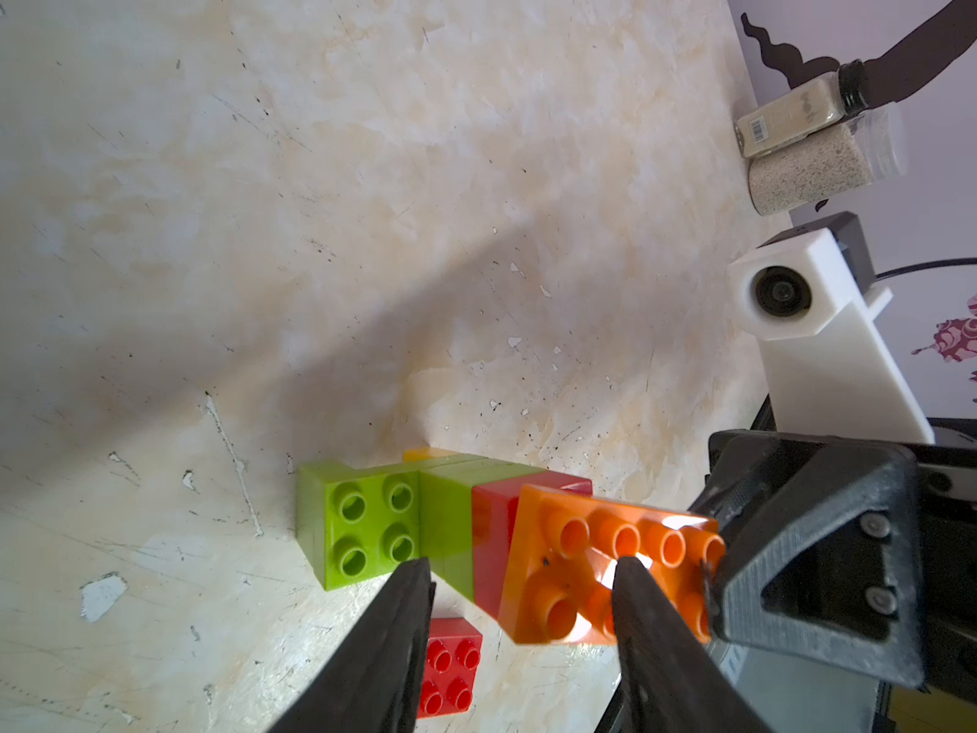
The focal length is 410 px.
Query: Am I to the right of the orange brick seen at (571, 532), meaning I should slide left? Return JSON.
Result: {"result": false}
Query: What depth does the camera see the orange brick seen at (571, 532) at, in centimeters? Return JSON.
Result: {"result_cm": 9.7}
